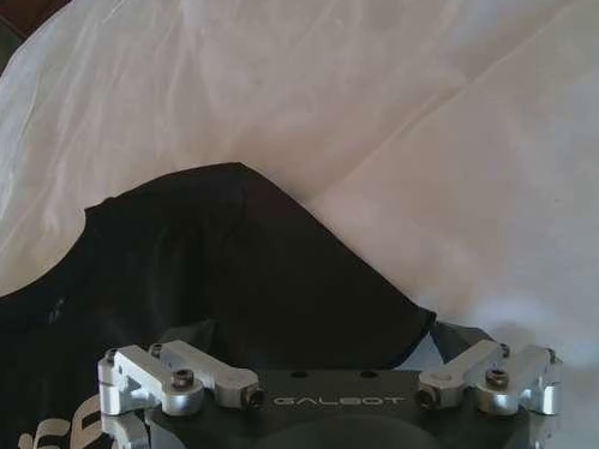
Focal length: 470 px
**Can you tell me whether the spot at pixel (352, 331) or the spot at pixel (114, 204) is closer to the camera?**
spot at pixel (352, 331)

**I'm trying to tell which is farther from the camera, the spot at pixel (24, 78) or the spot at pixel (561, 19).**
spot at pixel (24, 78)

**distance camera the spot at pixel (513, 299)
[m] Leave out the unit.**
0.206

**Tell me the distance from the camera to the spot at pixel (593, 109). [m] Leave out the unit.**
0.220

